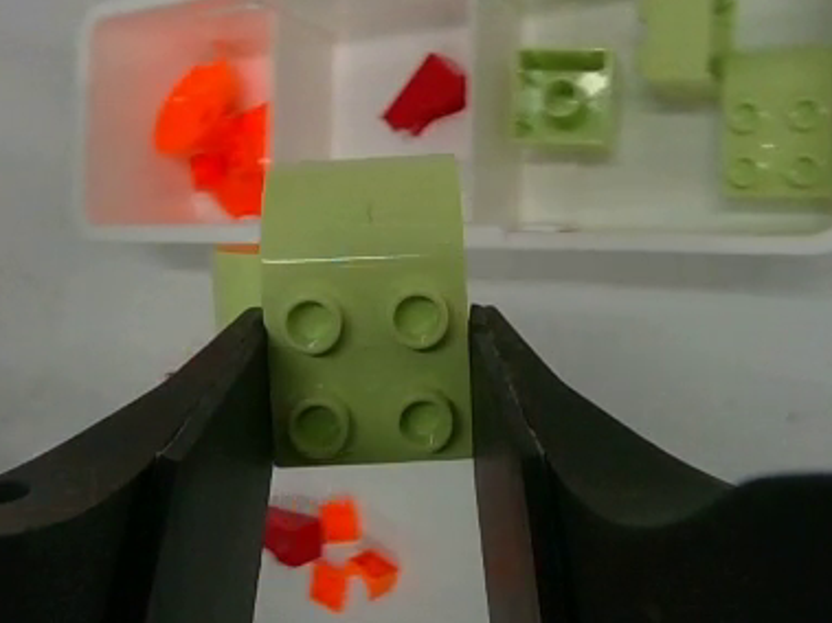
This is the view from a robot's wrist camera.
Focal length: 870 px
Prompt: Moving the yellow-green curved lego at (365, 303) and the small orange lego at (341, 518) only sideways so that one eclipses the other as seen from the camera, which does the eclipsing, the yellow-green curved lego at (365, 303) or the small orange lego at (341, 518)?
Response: the yellow-green curved lego

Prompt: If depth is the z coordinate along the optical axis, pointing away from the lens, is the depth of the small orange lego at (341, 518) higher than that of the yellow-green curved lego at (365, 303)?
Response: yes

